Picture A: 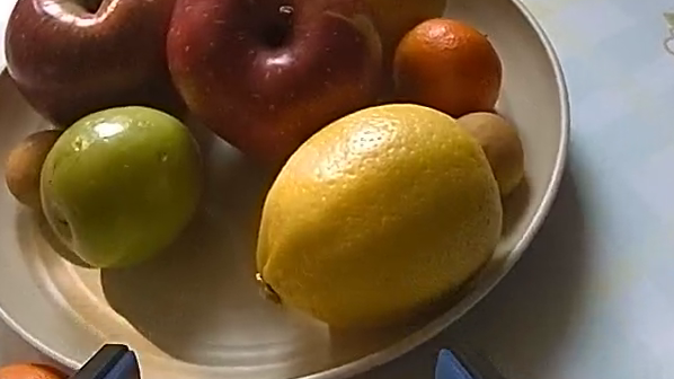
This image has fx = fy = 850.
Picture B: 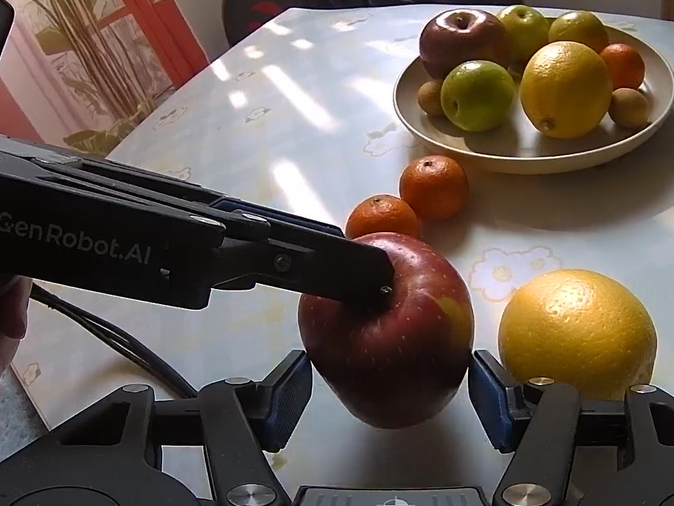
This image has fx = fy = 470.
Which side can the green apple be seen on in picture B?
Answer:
Right.
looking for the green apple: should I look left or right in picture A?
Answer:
Left.
